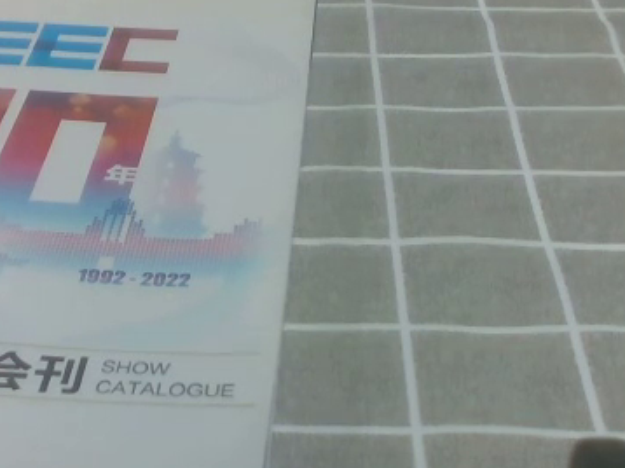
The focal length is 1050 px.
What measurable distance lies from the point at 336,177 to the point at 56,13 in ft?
0.472

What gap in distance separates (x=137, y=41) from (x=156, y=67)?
22 millimetres

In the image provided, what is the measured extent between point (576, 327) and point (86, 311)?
0.442ft

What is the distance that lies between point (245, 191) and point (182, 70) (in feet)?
0.241

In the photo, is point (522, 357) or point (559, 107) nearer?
point (522, 357)

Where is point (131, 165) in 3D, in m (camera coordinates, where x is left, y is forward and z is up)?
(0.058, 0.339, 0.022)

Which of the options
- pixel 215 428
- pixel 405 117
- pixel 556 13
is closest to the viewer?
pixel 215 428

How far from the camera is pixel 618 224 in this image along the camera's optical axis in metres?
0.328

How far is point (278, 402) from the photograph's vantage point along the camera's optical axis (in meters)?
0.274

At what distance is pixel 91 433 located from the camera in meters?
0.255

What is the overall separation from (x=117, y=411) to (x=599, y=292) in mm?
140

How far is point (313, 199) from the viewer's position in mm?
341

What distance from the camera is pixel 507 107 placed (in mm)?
381

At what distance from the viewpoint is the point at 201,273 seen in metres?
0.300

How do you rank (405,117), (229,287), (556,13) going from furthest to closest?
(556,13) → (405,117) → (229,287)

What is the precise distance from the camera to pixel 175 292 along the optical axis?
0.962 feet

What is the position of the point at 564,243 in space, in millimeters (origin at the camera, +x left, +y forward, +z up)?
(-75, 322, -3)

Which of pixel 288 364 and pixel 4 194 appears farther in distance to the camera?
pixel 4 194

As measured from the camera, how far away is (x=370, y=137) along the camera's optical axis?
14.49 inches

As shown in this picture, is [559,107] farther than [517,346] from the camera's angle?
Yes

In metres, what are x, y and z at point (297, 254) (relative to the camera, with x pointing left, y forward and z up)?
(0.004, 0.320, -0.006)

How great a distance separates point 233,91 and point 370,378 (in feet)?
0.448

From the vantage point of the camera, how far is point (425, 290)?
12.09 inches
